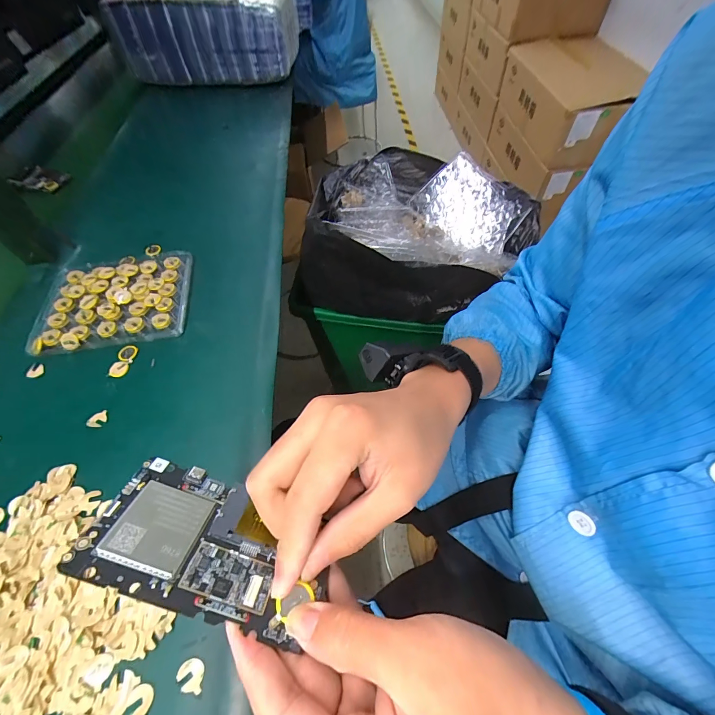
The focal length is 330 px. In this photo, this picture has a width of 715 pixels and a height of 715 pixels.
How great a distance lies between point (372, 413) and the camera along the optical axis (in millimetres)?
179

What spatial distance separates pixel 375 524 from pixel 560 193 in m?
1.67

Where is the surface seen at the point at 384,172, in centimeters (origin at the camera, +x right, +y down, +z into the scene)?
(6.1, -41.4, 73.1)

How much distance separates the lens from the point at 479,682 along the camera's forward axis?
138 mm

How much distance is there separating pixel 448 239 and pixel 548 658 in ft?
2.19

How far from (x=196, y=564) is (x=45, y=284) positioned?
0.47m

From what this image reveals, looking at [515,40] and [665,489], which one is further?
[515,40]

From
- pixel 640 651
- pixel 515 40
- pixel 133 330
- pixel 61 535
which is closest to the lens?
pixel 640 651

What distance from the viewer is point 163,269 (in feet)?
1.41

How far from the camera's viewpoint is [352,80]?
1915mm

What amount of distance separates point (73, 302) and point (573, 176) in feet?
5.50

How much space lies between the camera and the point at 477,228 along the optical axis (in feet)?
2.29

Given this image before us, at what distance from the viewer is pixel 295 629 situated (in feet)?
0.52

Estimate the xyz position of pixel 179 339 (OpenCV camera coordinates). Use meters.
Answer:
(-0.213, -0.021, 0.391)

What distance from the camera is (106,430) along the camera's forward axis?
1.080 feet

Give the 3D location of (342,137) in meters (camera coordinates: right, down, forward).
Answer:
(-0.110, -1.670, 2.475)

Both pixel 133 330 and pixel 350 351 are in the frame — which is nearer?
pixel 133 330

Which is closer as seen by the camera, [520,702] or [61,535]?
[520,702]

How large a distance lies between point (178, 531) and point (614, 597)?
315 mm

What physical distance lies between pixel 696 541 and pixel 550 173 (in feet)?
4.95

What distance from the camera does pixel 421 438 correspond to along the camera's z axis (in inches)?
7.57

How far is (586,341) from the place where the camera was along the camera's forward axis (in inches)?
10.85

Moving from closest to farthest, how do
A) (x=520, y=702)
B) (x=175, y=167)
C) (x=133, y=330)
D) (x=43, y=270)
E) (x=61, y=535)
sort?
(x=520, y=702) < (x=61, y=535) < (x=133, y=330) < (x=43, y=270) < (x=175, y=167)
